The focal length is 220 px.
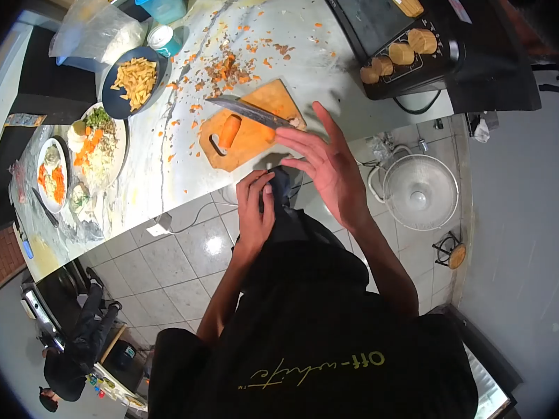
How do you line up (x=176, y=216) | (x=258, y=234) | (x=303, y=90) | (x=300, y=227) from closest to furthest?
(x=258, y=234)
(x=303, y=90)
(x=300, y=227)
(x=176, y=216)

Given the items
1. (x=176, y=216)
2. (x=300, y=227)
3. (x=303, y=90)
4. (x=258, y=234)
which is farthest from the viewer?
(x=176, y=216)

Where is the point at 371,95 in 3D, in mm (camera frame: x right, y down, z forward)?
(222, -278, 435)

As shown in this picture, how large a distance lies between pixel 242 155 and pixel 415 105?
1.614 ft

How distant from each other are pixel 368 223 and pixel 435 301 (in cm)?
253.1

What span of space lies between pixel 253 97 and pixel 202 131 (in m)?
0.142

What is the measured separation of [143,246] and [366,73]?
1854 millimetres

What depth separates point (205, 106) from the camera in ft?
1.459

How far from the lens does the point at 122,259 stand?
1.520 metres

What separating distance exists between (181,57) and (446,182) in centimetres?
137.9

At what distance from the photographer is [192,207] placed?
53.99 inches

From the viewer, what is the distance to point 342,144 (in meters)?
0.241

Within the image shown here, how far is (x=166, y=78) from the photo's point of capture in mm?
414

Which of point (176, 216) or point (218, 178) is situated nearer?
point (218, 178)

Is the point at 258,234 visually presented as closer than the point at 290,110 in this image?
Yes

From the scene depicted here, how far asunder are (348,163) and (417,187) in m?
1.156

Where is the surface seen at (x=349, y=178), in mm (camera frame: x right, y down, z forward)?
(80, -36, 234)

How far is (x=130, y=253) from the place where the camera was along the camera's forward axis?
4.949 feet

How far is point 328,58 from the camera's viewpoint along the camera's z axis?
422 millimetres

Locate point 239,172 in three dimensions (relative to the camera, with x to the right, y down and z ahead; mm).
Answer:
(-92, -86, 488)

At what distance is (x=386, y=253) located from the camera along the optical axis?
28.8cm

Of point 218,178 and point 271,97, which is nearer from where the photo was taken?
point 271,97

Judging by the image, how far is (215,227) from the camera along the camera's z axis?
151.3 cm
